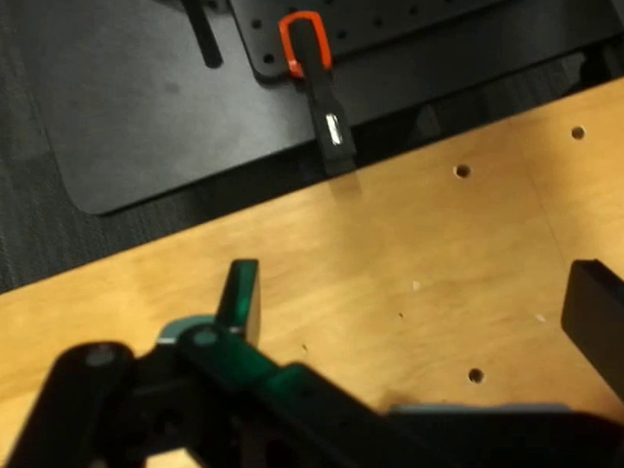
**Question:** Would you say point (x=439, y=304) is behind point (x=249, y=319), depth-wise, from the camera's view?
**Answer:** yes

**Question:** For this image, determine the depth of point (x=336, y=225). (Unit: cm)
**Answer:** around 37.8 cm

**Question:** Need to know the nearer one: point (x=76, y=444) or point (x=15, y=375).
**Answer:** point (x=76, y=444)

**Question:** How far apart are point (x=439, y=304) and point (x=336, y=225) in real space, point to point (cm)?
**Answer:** around 8.5 cm

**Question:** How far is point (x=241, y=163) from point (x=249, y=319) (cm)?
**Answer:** around 26.9 cm

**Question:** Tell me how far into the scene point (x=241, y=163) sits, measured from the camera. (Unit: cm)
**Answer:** around 38.6 cm

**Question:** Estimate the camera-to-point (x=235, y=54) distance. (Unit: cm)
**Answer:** around 39.4 cm

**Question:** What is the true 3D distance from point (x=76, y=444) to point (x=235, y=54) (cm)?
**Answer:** around 34.6 cm

